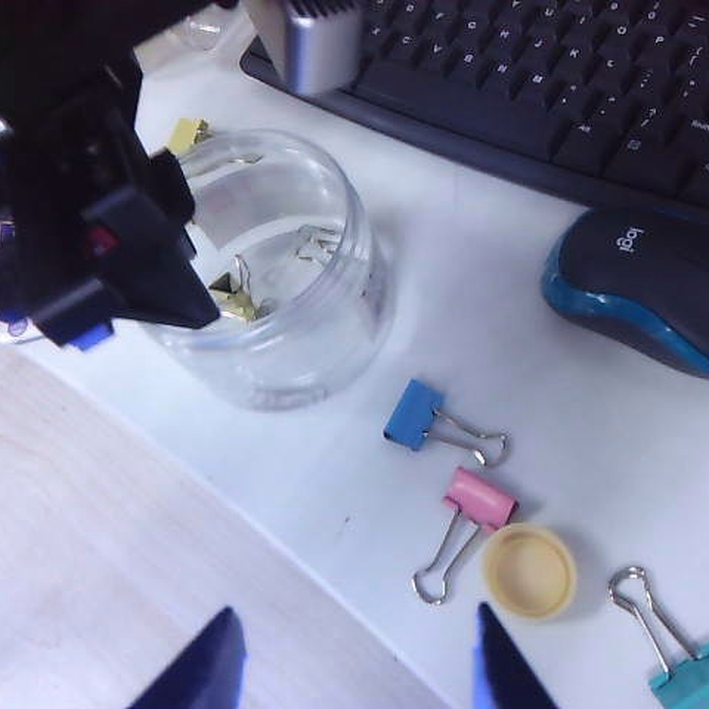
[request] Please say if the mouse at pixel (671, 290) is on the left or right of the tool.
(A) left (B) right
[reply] (B)
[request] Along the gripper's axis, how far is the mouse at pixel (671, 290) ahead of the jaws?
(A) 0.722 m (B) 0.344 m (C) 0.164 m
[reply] (C)
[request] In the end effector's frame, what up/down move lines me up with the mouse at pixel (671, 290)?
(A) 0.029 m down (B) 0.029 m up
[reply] (A)
